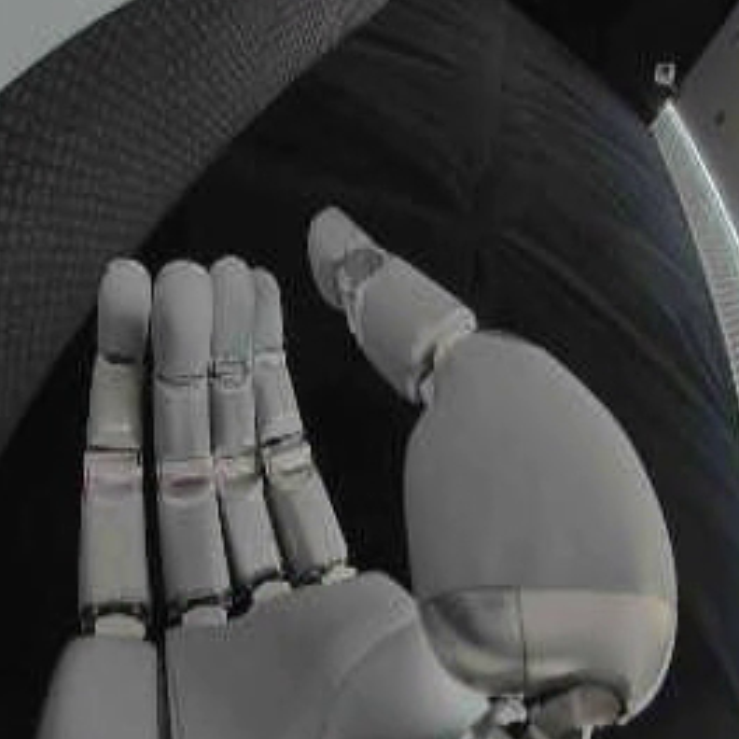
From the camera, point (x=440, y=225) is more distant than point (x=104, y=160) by sixty-eight centimetres.
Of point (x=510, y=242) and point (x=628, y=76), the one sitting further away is point (x=628, y=76).
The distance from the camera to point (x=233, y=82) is twenty-six centimetres.
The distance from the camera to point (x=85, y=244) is seventeen centimetres.
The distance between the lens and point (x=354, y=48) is one hundred two centimetres.
